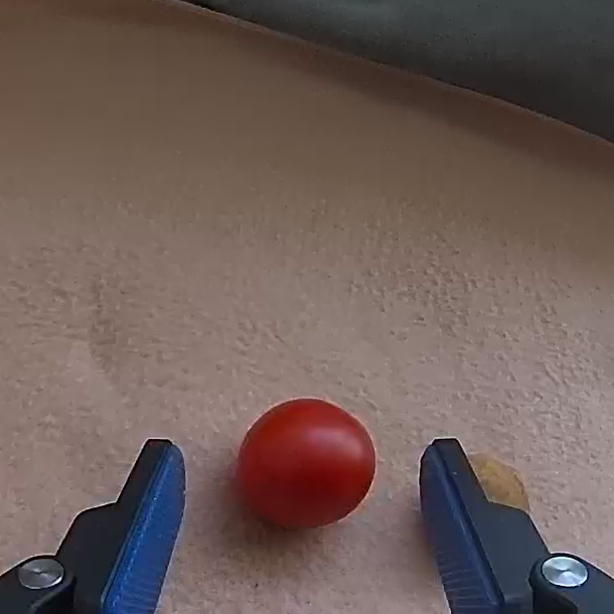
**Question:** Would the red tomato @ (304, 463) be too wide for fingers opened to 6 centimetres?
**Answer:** No

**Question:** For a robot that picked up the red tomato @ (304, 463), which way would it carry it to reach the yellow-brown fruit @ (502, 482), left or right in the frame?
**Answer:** Right

